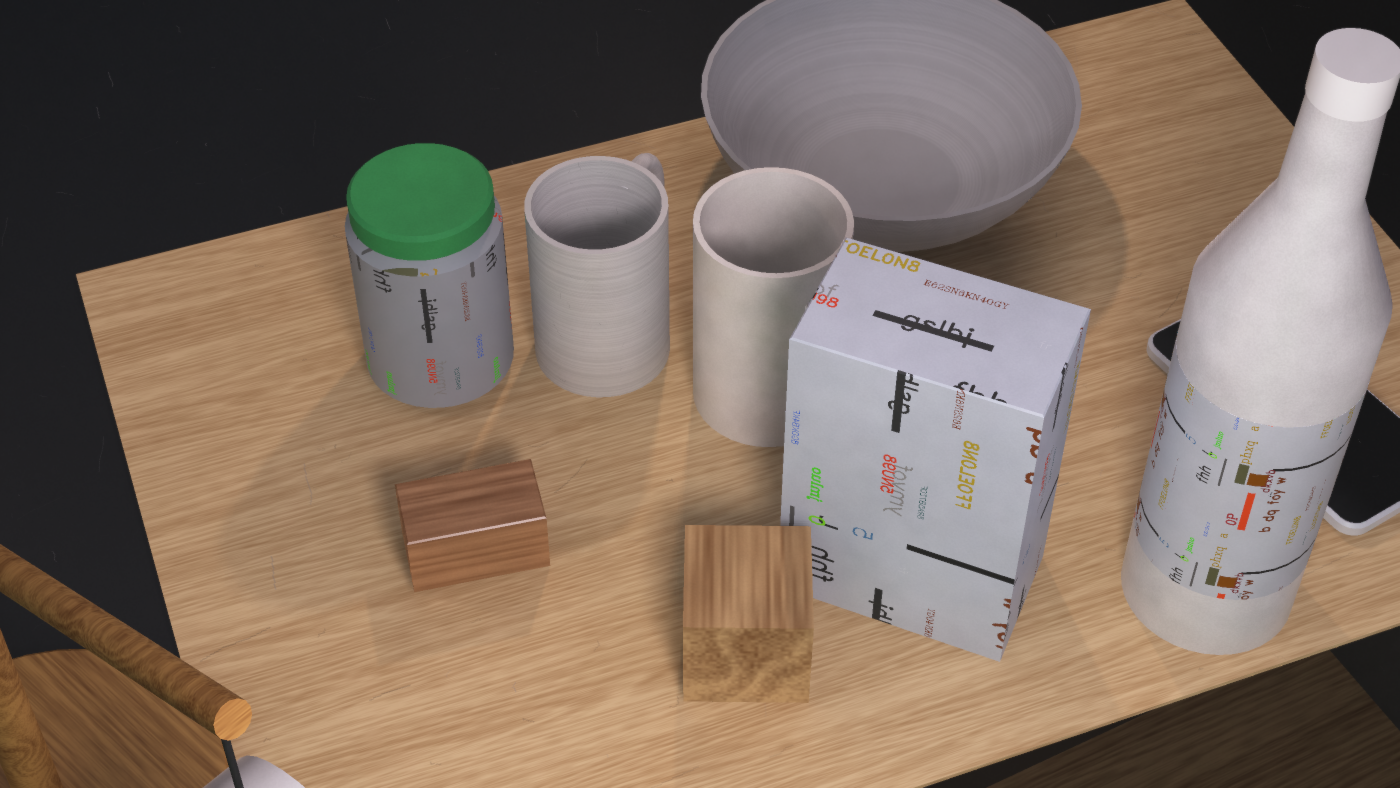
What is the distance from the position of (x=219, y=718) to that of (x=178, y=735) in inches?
11.97

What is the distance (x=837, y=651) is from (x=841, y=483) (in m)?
0.088

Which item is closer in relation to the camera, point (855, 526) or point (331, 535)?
point (855, 526)

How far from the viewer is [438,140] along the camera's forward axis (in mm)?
1176

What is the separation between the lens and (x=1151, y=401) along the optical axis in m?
1.046

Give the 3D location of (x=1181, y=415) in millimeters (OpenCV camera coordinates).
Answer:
(192, 9, 865)

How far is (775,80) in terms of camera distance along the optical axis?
1.163m

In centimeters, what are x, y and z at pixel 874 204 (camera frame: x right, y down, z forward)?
(9.1, -9.9, 113.3)

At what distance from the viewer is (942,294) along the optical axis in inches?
34.15

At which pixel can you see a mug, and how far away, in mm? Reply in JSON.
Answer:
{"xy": [600, 291], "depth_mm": 993}

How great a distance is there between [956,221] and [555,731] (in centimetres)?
31.8

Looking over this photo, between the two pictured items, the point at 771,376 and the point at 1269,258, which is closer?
the point at 1269,258

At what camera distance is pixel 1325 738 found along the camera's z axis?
5.560ft

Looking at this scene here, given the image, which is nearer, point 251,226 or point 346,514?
point 346,514

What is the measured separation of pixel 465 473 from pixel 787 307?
161 millimetres

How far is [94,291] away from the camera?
109.4cm

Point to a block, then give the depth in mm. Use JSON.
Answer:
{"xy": [473, 525], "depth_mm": 948}

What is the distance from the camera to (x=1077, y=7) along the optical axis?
4.118ft

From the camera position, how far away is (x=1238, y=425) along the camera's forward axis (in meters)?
0.841
